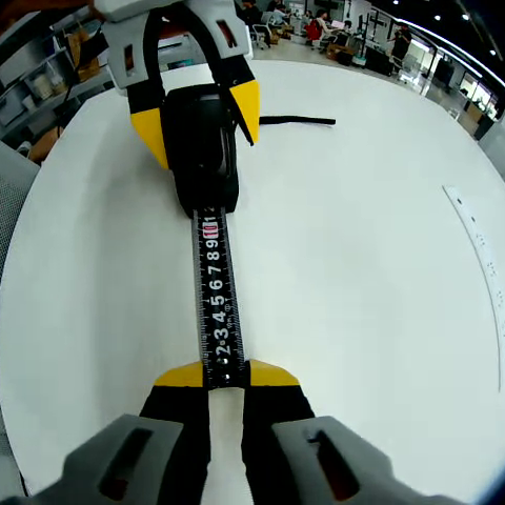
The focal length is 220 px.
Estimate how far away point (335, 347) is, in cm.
12.5
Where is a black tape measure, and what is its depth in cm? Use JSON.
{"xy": [222, 352], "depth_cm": 11.6}
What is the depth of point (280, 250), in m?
0.15
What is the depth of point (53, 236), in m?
0.18
